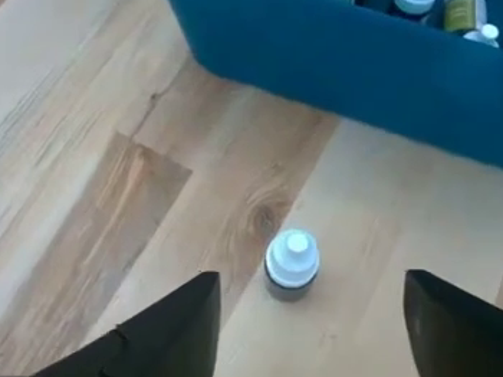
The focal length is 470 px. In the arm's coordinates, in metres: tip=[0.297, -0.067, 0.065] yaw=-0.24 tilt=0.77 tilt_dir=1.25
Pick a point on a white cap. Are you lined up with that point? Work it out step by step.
White cap: at (292, 262)
Going straight down, the gripper lands at: (286, 343)
Offset right in the picture ≈ -0.002 m
Offset up in the picture ≈ 0.017 m
Picture right, in the arm's axes = (cos(yaw), sin(yaw)) = (cos(-0.24), sin(-0.24)) = (0.971, -0.238)
Picture up, in the arm's axes = (-sin(yaw), cos(yaw)) = (0.238, 0.971)
Move = offset right × picture right + offset up × picture up = -0.002 × (0.971, -0.238) + 0.017 × (0.238, 0.971) = (0.002, 0.017) m
Target = tip + move = (0.297, -0.067) + (0.002, 0.017) = (0.299, -0.050) m
Length of the move = √(0.002² + 0.017²) = 0.017 m
Lined up (within 0.02 m)? 0.017 < 0.02, so yes
